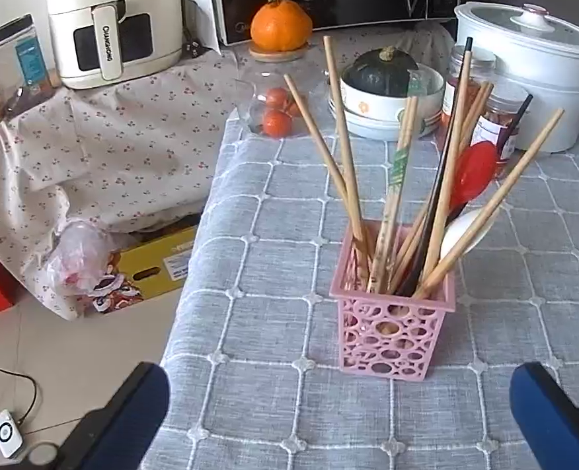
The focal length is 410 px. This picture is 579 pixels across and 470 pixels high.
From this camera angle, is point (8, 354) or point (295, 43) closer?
point (295, 43)

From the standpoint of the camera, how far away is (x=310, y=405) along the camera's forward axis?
28.9 centimetres

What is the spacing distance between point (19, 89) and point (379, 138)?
59.6 centimetres

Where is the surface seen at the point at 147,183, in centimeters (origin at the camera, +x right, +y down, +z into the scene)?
(-25.6, -9.2, 69.5)

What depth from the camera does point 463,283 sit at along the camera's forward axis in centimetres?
35.9

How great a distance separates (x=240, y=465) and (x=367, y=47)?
69.8 cm

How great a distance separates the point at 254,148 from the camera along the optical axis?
1.823ft

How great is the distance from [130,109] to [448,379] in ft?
1.987

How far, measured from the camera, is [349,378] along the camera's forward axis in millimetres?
304

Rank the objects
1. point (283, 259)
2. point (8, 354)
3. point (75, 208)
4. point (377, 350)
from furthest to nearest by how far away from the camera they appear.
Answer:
point (8, 354) > point (75, 208) > point (283, 259) > point (377, 350)

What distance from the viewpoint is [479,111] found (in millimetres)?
254

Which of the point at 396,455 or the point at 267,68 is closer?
the point at 396,455

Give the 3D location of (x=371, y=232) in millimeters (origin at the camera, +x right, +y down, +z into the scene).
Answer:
(59, -2, 289)

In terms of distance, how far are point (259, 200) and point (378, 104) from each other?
0.199 m

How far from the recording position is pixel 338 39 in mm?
668

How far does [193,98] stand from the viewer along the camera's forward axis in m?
0.655

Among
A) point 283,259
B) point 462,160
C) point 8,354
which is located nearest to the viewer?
point 462,160

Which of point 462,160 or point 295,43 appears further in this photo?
point 295,43

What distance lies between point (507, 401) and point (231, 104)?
61.6 cm

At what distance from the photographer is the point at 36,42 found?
525 mm

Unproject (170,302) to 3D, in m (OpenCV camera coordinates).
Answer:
(-0.239, 0.132, 0.779)

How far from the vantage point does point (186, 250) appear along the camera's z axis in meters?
0.755

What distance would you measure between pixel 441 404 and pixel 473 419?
1.12 inches
